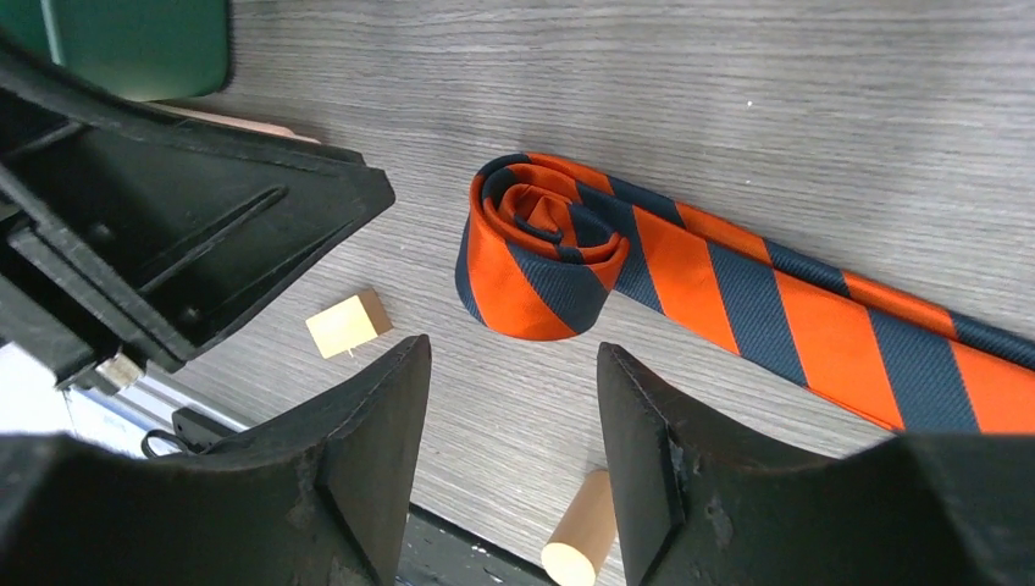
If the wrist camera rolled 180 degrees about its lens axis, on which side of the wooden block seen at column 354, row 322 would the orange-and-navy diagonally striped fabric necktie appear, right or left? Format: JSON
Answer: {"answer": "left"}
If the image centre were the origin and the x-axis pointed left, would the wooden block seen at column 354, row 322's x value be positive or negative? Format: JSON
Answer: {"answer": "positive"}
